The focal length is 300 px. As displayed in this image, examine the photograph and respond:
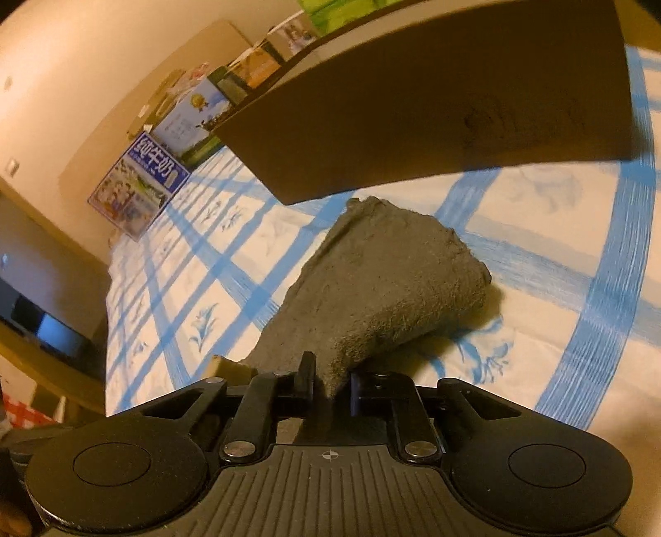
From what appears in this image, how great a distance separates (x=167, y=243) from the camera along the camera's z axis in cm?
57.5

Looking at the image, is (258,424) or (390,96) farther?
(390,96)

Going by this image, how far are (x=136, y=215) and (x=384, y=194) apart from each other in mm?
850

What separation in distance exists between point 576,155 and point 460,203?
0.10 m

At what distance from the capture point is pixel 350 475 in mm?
50

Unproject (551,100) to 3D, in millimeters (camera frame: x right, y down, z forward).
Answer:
(134, -111, 125)

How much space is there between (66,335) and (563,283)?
10.828ft

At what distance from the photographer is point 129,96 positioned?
46.18 inches

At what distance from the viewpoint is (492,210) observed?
17.8cm

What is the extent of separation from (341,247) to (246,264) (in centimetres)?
16.4

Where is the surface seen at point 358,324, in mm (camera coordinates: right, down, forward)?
(12, 17, 126)

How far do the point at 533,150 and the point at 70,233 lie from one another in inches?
77.47

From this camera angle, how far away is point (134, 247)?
32.13 inches

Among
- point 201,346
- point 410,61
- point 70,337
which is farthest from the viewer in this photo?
point 70,337

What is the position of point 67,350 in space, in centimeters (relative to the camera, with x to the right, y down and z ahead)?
(-246.2, 62.4, 208.1)

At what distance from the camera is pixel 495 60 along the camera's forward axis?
0.404 ft

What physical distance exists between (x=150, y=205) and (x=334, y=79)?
33.43 inches

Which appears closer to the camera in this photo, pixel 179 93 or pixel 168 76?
pixel 179 93

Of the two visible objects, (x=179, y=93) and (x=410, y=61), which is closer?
(x=410, y=61)

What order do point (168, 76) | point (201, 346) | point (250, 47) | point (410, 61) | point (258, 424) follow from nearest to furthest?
point (258, 424) < point (410, 61) < point (201, 346) < point (168, 76) < point (250, 47)

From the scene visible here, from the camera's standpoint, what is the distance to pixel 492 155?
0.18 metres

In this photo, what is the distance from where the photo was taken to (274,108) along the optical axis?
218mm

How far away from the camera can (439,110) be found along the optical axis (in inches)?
6.77
